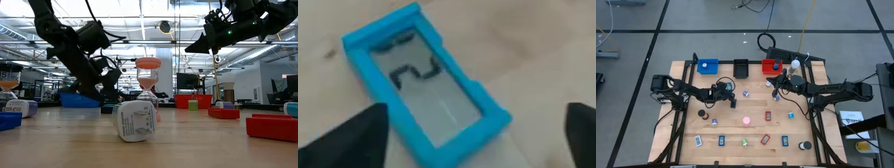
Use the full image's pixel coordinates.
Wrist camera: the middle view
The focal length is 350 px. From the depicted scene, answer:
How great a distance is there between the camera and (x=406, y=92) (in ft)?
0.423

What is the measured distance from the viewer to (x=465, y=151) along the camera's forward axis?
0.392 feet

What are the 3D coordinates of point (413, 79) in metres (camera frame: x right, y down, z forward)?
(-0.012, -0.002, 0.131)

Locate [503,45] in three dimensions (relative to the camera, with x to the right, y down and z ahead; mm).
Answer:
(25, -17, 157)

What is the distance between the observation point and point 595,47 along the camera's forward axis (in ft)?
0.534

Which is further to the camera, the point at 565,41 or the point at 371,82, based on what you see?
the point at 565,41

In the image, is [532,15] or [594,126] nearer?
[594,126]

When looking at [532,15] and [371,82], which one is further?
[532,15]

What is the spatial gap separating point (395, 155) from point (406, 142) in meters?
0.012

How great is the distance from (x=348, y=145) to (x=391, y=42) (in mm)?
67

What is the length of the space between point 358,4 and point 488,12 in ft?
0.197

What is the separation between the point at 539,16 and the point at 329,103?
102 millimetres

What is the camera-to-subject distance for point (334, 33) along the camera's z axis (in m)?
0.150

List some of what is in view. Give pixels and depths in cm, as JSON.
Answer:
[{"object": "flat blue rectangle", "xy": [423, 88], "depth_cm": 13.1}]

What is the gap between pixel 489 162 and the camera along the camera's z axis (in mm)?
134

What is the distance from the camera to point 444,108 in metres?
0.137

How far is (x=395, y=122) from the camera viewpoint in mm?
123

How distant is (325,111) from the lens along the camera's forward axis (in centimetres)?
13.5
